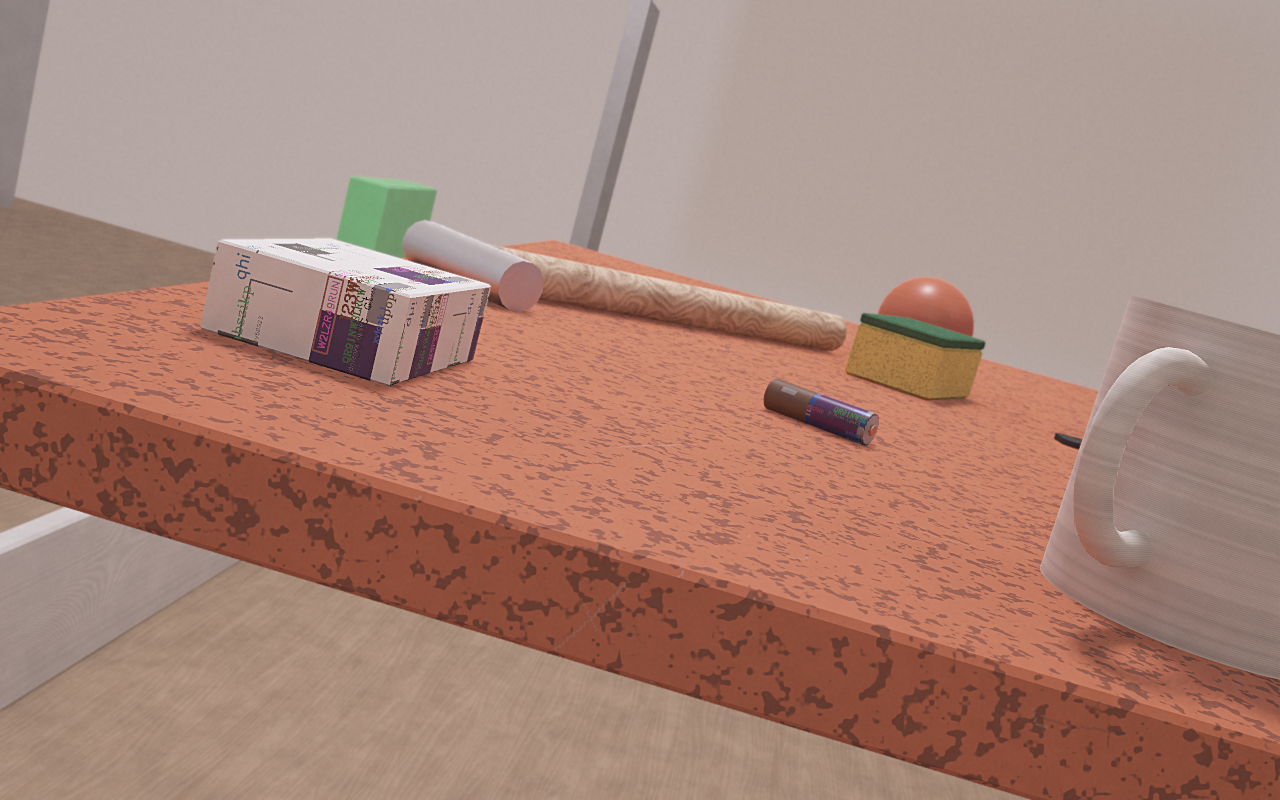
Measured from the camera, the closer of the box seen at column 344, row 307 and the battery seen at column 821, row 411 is the box.
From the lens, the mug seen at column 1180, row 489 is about 35.6 centimetres away.
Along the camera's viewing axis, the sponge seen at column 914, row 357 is 76.7 centimetres out.
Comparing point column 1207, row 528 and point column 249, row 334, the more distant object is point column 249, row 334.
